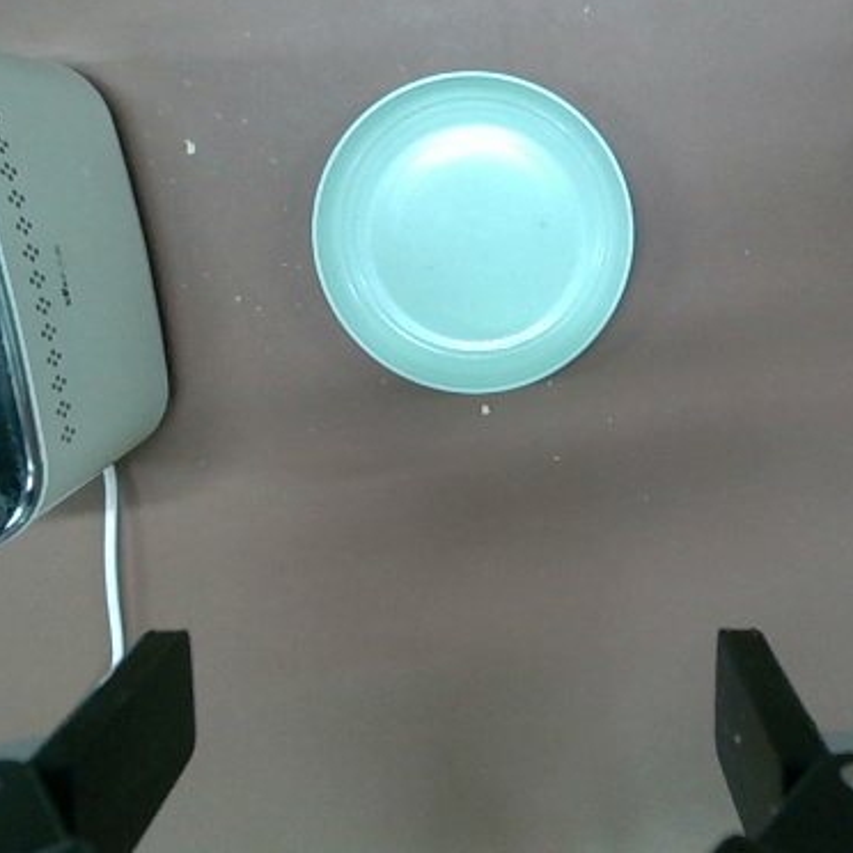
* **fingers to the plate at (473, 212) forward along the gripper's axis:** 406 millimetres
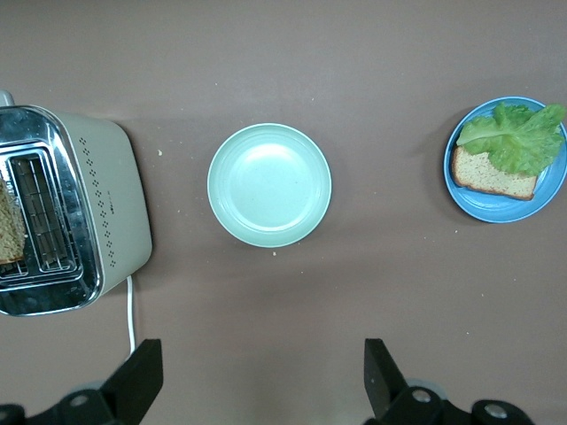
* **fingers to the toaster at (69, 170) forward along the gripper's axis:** 234 millimetres
